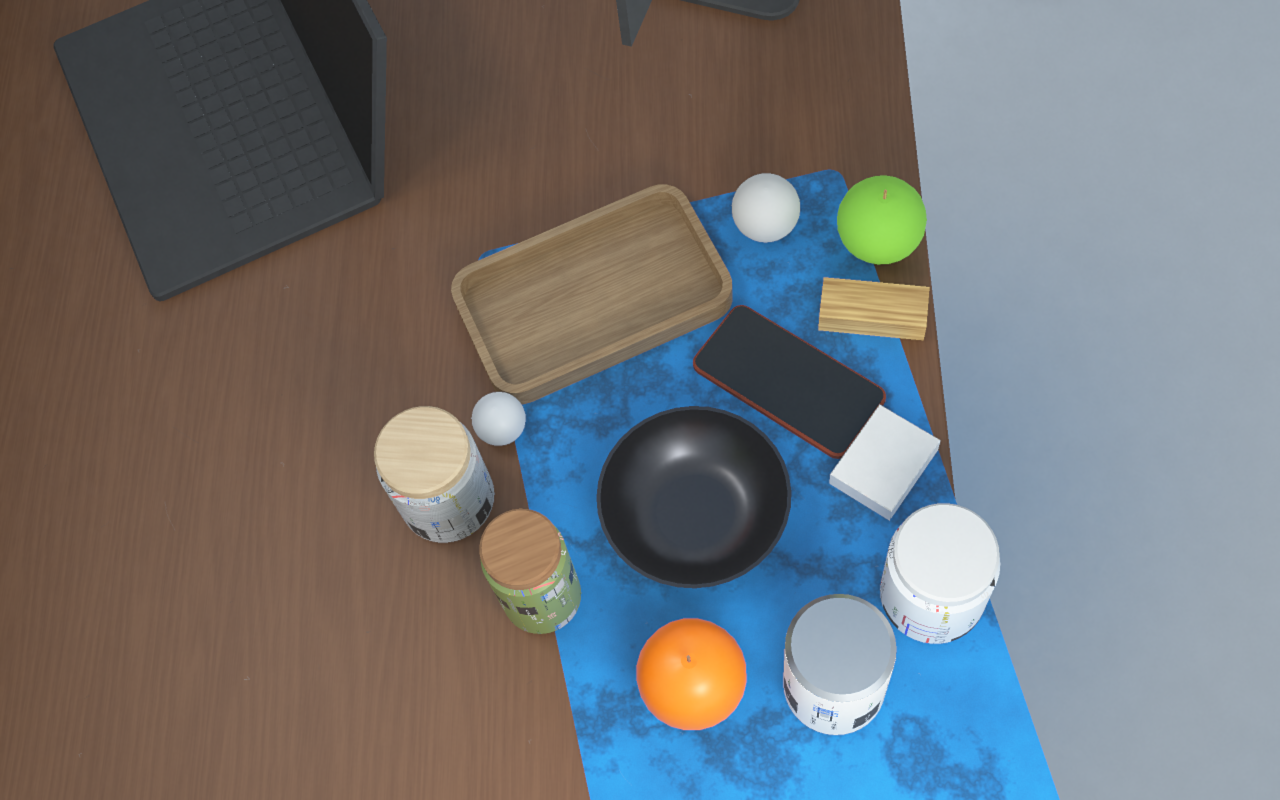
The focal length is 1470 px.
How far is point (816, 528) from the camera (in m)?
1.134
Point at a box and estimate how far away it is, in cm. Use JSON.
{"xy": [884, 462], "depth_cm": 113.0}
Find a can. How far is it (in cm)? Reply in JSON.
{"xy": [838, 663], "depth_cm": 97.7}
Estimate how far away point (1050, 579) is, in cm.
185.8
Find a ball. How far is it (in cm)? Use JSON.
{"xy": [765, 207], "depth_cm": 119.6}
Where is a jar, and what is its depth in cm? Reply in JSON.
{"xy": [434, 474], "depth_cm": 106.3}
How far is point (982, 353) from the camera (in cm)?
199.7
